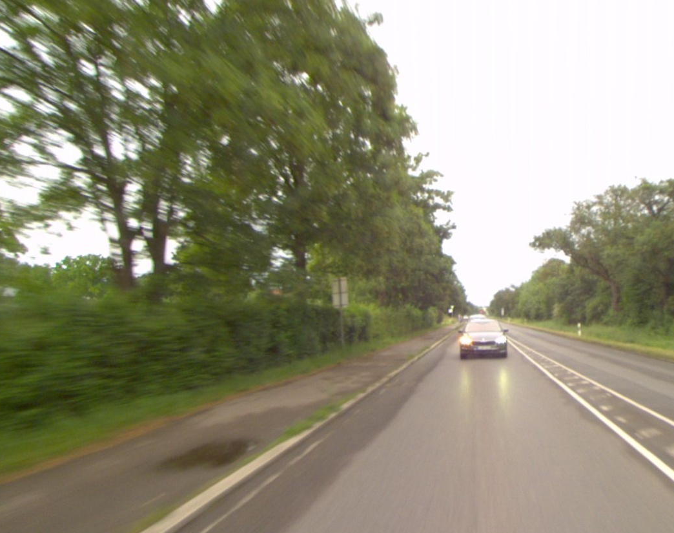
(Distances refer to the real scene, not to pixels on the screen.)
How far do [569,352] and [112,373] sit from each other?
722 inches

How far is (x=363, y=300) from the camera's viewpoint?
36.6 m

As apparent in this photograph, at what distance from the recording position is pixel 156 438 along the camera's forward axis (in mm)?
8687

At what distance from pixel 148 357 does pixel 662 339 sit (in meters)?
24.2

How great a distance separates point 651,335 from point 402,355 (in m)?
14.3

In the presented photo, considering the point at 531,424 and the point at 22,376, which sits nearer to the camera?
the point at 531,424

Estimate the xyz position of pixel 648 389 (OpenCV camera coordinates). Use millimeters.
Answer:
(6824, 2657, 11513)

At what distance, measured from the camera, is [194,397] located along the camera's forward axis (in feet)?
42.6

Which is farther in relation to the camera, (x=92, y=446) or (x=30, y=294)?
(x=30, y=294)

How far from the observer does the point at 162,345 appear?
11.4m

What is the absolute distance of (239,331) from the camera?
15268mm

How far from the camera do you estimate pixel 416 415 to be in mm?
9889

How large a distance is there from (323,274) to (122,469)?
19.2m

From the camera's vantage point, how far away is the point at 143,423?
944cm

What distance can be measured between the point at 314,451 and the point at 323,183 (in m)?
7.88

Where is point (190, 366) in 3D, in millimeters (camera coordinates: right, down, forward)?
(-2743, 2054, 12787)

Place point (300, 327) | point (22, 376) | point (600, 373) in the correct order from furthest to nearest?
point (300, 327) > point (600, 373) > point (22, 376)

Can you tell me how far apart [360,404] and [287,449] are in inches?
153

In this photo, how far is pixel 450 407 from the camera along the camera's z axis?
1043cm

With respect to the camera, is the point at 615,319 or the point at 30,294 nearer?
the point at 30,294

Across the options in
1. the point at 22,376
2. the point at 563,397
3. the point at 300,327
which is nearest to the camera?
the point at 22,376

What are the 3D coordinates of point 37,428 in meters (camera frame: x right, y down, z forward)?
(-3.91, 2.28, 9.18)

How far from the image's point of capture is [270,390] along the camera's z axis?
13292mm
